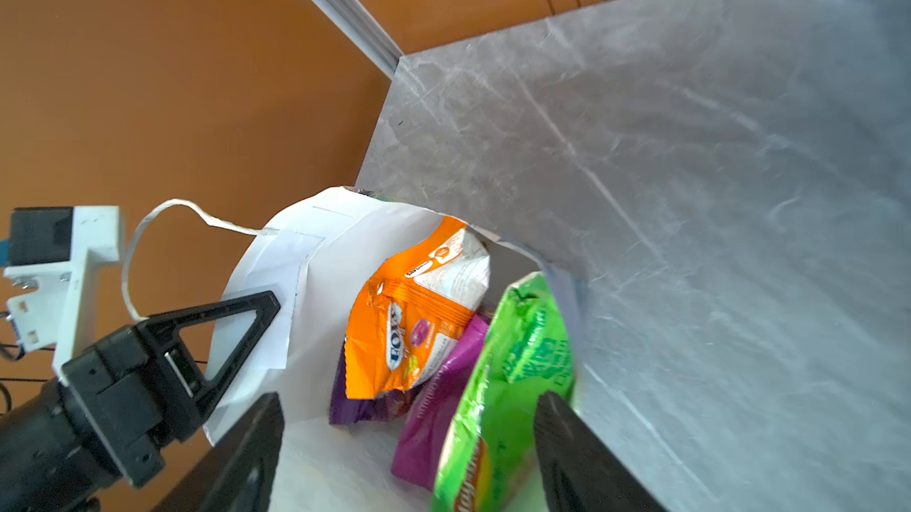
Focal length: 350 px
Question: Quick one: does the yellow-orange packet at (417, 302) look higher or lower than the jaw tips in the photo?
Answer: The yellow-orange packet at (417, 302) is higher in the photo.

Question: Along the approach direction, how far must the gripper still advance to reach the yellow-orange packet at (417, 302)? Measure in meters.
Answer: Around 0.134 m to go.

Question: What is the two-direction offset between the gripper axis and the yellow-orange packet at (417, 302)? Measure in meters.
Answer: The gripper should go 0.005 m to the right and 0.077 m down.

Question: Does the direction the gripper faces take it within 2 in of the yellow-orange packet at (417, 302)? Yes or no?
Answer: no

